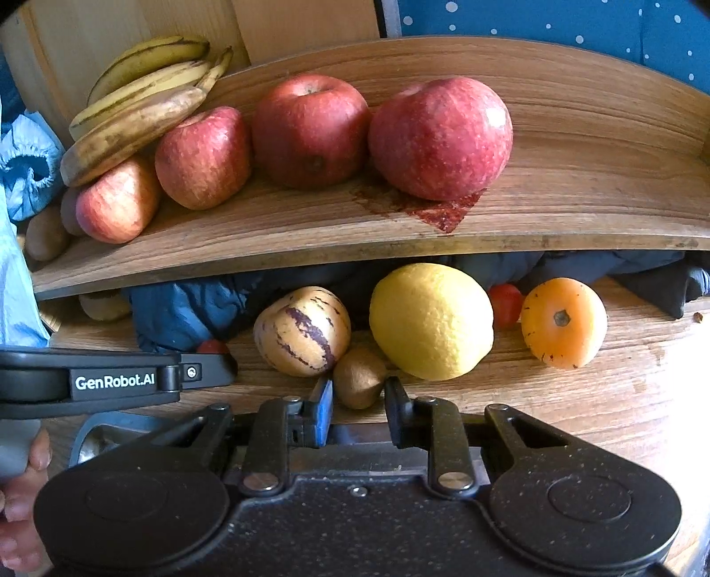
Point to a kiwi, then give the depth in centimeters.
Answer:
(360,377), 15.4 centimeters

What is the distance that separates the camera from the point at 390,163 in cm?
13.6

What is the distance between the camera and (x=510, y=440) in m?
0.069

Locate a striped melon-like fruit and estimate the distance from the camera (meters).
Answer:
(302, 331), 0.152 meters

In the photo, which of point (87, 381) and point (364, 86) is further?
point (364, 86)

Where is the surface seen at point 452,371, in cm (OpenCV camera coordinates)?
(4.3, 3.0, 14.6)

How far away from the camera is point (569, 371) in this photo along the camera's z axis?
0.156 meters

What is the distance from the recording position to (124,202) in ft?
0.532

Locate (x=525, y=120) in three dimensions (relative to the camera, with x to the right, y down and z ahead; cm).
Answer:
(11.2, -12.4, 17.7)

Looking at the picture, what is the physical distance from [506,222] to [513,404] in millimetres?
91

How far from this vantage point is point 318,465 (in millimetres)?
148

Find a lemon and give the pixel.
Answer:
[431,319]

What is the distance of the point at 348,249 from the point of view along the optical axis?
0.494ft

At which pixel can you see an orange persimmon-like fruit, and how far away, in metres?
(562, 322), 0.139 metres

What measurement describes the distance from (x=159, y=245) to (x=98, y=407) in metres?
0.123

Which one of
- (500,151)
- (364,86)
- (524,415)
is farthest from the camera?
(364,86)

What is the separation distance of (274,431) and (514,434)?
59 mm

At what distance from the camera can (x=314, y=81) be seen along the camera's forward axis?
5.82 inches

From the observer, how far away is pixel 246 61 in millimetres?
171

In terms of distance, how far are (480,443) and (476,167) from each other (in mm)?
107

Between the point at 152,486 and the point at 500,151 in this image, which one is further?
the point at 500,151
